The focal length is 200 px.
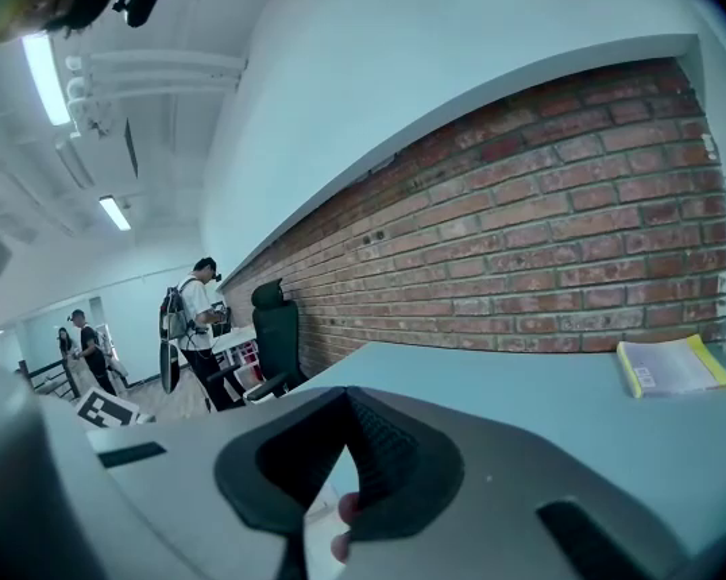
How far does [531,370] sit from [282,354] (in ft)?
3.899

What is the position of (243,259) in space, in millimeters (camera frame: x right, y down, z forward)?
(-1030, -265, 1588)

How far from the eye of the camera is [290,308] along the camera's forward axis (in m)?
1.124

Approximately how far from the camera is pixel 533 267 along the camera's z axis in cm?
43.8

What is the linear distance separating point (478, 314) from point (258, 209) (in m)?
1.281

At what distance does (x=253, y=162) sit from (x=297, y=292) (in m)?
0.892

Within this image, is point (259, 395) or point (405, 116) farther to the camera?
point (259, 395)

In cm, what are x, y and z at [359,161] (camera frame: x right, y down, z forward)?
(-0.7, -40.0, 57.1)

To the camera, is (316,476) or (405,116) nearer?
(316,476)

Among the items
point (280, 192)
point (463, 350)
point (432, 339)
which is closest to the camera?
point (463, 350)

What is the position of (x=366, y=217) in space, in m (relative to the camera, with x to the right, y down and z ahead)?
(0.014, -0.282, 0.769)

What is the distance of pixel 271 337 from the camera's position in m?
1.224

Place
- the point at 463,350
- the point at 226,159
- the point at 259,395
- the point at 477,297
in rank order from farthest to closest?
the point at 226,159, the point at 259,395, the point at 463,350, the point at 477,297

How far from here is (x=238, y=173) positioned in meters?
1.271

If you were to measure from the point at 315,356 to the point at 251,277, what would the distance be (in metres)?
1.187

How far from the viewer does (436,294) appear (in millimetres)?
653

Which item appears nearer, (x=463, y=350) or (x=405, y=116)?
(x=405, y=116)

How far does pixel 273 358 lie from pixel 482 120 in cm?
150.2

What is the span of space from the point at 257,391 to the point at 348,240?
0.831 meters

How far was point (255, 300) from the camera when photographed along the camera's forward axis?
50.50 inches

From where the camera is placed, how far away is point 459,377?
50.2 cm

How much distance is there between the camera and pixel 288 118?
721mm

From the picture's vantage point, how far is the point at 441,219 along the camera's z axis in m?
0.577
